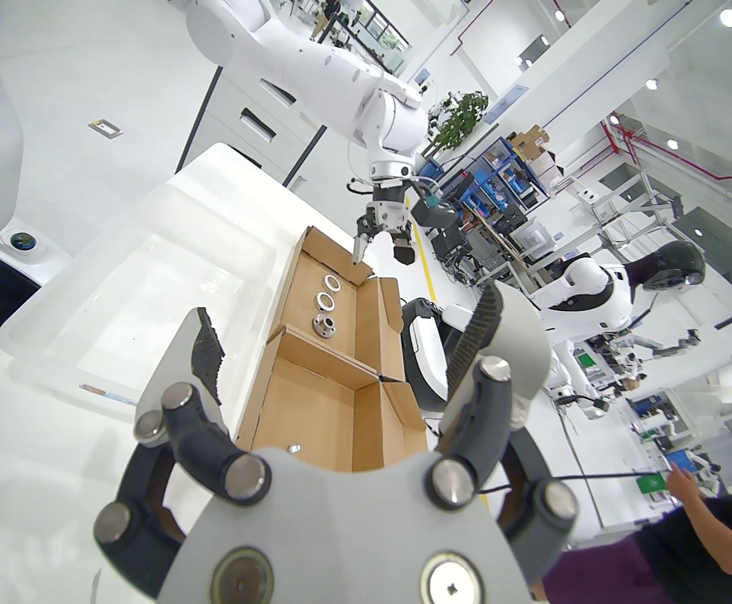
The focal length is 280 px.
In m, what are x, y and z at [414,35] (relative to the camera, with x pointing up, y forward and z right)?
(5.330, 5.529, 1.297)

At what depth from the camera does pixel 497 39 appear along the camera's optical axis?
5.367 m

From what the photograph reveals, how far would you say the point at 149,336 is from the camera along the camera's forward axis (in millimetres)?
364

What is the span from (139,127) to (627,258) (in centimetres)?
636.7

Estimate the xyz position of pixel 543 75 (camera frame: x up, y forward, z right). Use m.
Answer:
(3.277, 3.944, 2.912)

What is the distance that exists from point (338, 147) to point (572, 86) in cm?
519.3

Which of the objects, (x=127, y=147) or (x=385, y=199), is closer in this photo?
(x=385, y=199)

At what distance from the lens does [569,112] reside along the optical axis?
4.098 meters

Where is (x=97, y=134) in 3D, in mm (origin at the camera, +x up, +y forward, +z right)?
(799, 1356, -1312)

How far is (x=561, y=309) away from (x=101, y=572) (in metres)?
1.630

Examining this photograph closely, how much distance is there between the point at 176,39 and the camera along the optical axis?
2618mm

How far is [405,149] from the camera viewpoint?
0.475 metres

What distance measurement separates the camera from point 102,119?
1435mm

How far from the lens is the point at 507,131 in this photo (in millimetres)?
4345

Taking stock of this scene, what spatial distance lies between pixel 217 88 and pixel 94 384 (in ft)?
3.219

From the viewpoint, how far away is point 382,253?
2.994 metres

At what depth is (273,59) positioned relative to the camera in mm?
422

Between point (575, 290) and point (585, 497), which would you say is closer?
point (575, 290)

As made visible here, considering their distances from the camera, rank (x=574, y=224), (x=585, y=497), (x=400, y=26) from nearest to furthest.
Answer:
(x=585, y=497) < (x=574, y=224) < (x=400, y=26)

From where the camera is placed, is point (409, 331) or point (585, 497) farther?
point (585, 497)

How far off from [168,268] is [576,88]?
234.57 inches

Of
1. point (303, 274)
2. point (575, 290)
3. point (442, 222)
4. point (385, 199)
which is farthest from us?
point (575, 290)

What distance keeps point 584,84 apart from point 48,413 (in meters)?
6.223
